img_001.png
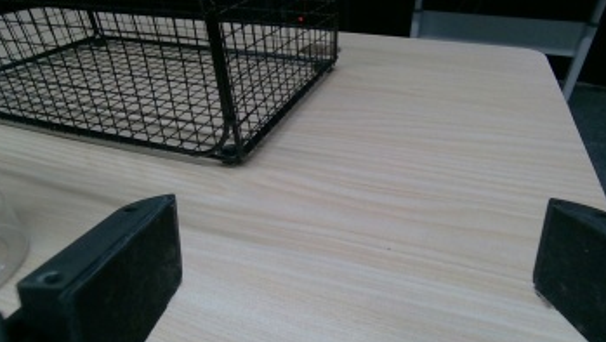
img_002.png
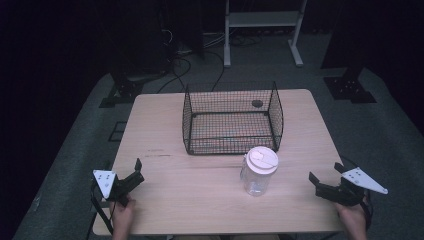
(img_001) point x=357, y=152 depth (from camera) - 267 millimetres.
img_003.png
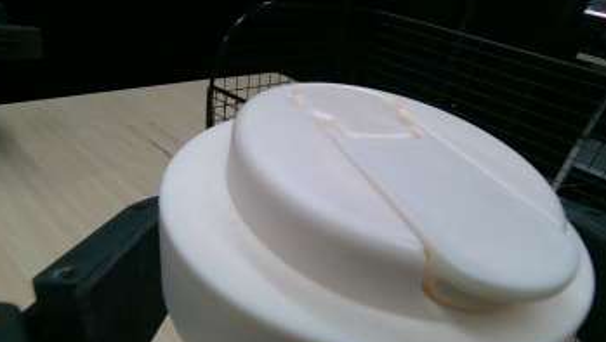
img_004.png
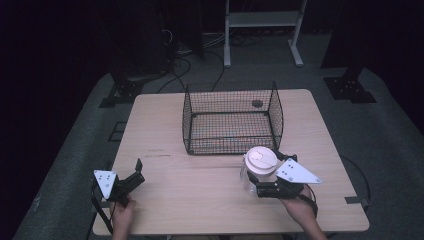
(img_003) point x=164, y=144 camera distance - 423 millimetres.
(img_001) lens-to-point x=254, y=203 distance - 224 millimetres.
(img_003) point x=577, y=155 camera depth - 1652 millimetres.
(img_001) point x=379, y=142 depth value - 276 millimetres.
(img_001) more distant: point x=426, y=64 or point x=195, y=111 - Point x=426, y=64.
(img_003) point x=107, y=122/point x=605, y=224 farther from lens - Point x=107, y=122.
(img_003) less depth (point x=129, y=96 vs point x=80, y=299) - Point x=80, y=299.
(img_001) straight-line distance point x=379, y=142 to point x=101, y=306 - 235 millimetres.
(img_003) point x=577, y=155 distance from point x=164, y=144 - 1862 millimetres.
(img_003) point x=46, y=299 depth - 57 millimetres.
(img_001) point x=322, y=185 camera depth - 236 millimetres.
